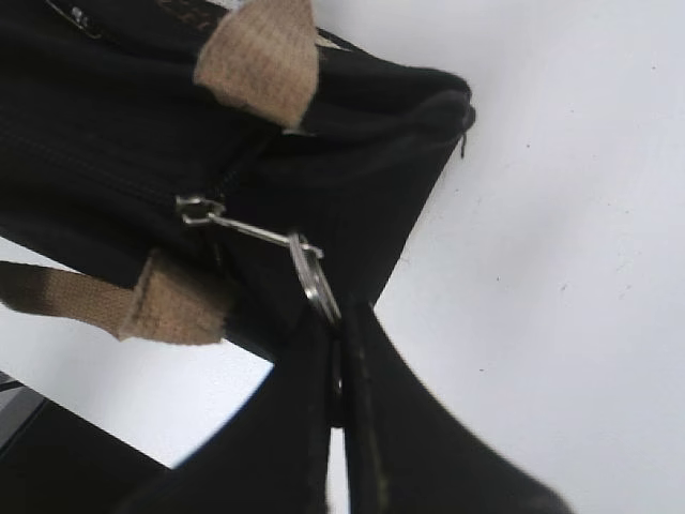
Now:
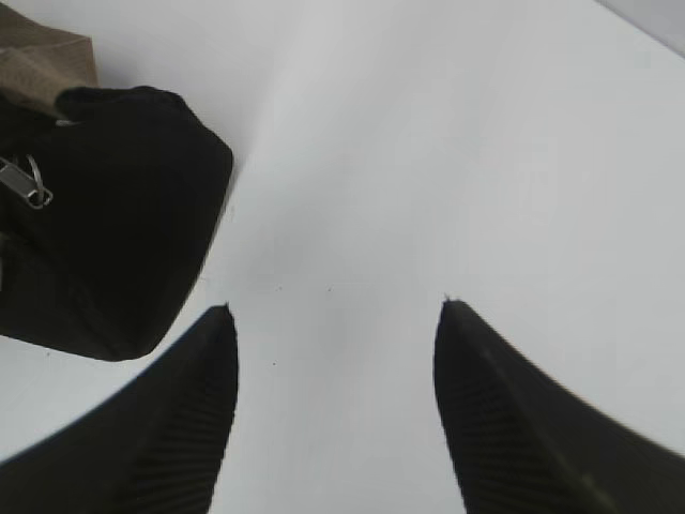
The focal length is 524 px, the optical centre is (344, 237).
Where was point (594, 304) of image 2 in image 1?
out of view
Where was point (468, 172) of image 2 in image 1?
out of view
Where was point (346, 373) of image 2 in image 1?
[564, 391]
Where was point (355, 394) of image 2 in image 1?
[574, 418]
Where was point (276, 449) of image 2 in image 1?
hidden
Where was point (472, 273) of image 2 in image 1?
out of view
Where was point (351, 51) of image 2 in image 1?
out of view
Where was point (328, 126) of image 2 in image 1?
[579, 54]
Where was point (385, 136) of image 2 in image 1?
[667, 68]
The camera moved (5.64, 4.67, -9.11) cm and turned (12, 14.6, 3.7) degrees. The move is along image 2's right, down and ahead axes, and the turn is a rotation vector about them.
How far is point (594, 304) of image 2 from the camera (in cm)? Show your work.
Same point in image 1: out of view, so can't triangulate
Depth by eye ≈ 44.7 cm
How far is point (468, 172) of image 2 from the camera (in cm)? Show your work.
Same point in image 1: out of view, so can't triangulate
Depth by eye ≈ 43.2 cm
